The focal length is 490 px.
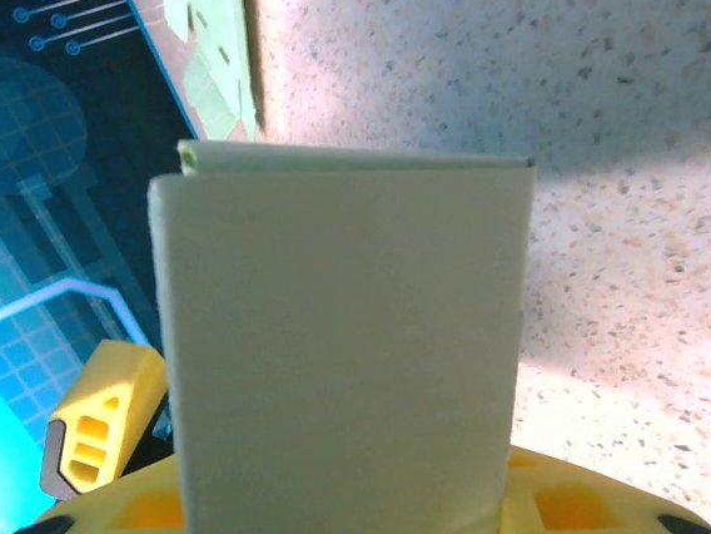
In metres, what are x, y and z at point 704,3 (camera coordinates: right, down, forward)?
(0.074, -0.056, 0.105)

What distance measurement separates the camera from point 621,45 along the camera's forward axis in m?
0.124

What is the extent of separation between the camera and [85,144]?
0.708 meters

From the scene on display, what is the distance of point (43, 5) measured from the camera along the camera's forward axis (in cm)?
66.9

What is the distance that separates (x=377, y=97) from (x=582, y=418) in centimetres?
17.2

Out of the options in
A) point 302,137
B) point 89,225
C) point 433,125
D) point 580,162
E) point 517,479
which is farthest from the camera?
point 89,225

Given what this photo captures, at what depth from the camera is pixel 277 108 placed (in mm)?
357

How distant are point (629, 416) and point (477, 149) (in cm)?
11.7

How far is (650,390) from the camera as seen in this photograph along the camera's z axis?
0.551ft

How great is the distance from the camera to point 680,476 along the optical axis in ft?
0.571

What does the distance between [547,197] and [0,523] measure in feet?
2.957

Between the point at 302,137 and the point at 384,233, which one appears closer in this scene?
the point at 384,233

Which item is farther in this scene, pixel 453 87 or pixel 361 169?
pixel 453 87

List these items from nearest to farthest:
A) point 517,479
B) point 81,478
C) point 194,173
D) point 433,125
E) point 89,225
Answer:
point 194,173, point 517,479, point 81,478, point 433,125, point 89,225

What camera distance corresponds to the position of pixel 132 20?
71.4cm

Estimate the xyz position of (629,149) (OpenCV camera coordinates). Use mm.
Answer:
(75, -32, 134)

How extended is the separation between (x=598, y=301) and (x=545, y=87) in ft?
0.246

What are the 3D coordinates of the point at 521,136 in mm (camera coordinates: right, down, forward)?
(56, -44, 166)

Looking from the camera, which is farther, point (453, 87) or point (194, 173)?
point (453, 87)

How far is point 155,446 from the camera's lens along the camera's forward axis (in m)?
0.218

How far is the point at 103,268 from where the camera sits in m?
0.733

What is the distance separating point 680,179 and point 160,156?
29.35 inches

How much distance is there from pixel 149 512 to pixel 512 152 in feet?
0.508
